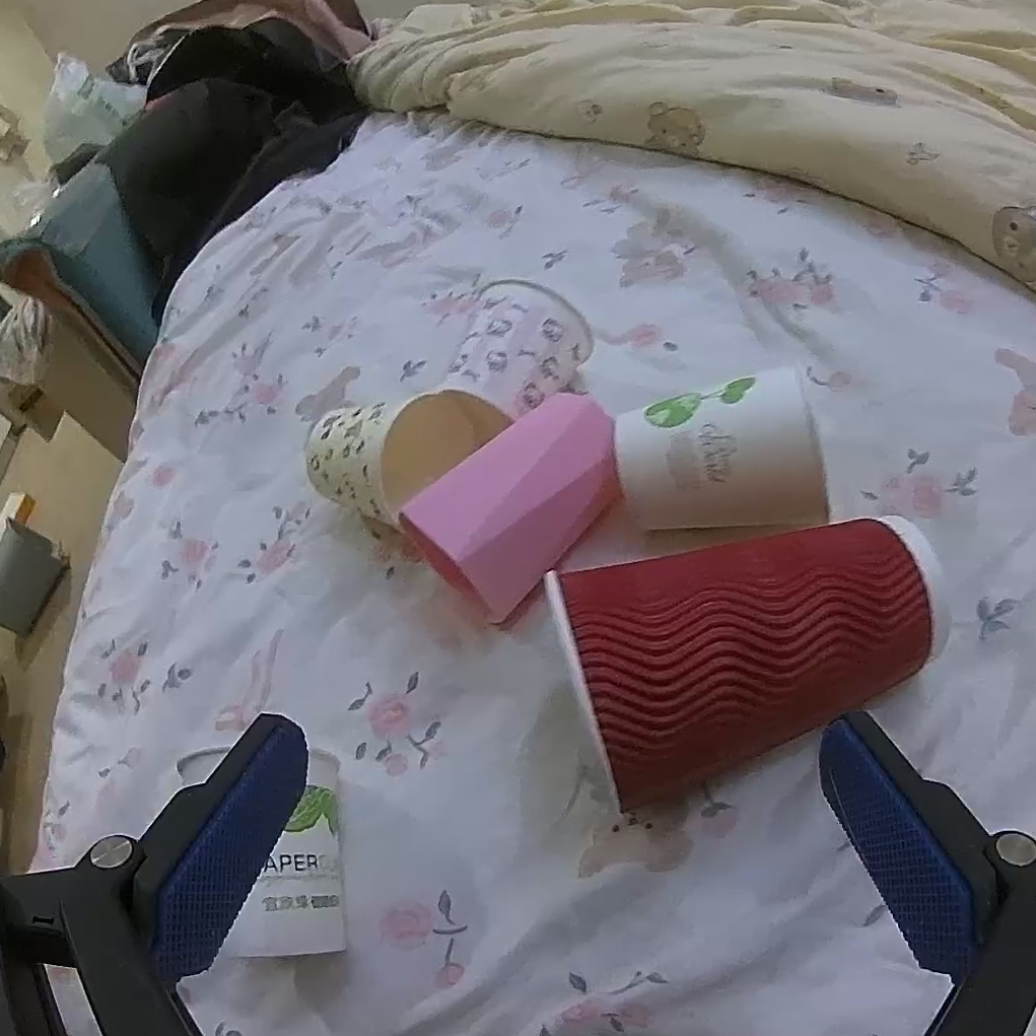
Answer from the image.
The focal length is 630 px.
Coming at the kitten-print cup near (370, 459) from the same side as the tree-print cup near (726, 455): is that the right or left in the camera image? right
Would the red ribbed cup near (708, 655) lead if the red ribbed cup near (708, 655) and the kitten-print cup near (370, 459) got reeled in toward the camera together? yes
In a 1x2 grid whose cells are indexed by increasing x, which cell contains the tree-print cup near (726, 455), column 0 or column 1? column 1
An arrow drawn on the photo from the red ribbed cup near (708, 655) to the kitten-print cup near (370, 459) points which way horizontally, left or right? left
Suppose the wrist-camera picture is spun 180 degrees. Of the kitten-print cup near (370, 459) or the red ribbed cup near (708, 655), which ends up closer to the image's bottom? the kitten-print cup
